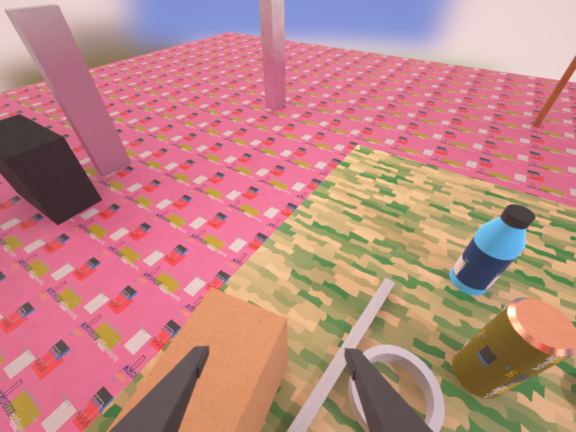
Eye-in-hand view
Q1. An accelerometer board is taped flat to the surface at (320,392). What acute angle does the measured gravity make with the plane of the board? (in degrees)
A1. 89

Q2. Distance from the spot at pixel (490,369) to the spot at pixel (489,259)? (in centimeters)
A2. 13.9

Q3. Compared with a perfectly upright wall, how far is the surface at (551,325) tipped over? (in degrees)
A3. 90

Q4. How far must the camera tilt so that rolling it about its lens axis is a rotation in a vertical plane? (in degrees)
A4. 44

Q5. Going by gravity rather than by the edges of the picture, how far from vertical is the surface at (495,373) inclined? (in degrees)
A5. 0

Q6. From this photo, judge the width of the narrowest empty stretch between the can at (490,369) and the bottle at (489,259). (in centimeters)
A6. 8.8

